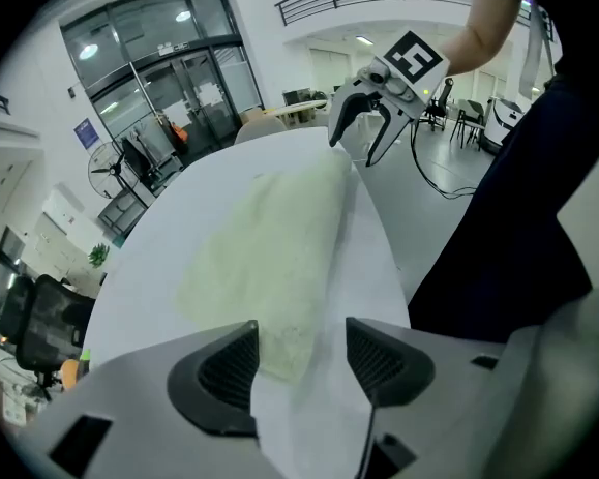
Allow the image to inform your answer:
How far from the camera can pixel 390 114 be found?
6.33 inches

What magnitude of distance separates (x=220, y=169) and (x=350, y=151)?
80.72 inches

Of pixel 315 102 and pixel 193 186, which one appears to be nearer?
pixel 193 186

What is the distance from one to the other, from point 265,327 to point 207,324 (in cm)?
7.3

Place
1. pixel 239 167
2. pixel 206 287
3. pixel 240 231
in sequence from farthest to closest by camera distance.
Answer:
pixel 239 167 > pixel 240 231 > pixel 206 287

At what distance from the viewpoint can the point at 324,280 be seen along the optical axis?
152 mm

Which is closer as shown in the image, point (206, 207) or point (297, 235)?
point (297, 235)

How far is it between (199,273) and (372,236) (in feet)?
0.775

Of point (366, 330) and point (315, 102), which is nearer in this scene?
point (366, 330)

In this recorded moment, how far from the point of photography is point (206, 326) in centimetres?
14.7

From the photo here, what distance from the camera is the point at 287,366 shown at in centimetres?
11.1

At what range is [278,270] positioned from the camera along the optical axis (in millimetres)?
164

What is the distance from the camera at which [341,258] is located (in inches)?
6.65

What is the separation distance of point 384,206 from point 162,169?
12.306 feet

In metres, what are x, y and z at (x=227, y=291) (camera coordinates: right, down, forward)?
(-0.085, 0.060, 0.168)

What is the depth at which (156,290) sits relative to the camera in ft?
0.634

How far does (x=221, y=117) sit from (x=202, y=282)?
4281mm

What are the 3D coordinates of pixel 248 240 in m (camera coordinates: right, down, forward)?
(-0.068, 0.001, 0.204)

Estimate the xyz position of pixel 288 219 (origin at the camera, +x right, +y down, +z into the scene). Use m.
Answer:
(-0.015, -0.026, 0.206)

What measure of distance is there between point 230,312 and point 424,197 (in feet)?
5.669

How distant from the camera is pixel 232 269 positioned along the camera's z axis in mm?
183

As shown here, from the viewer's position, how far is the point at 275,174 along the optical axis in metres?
0.301

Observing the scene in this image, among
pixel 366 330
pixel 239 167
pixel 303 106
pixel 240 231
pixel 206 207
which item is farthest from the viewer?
pixel 303 106
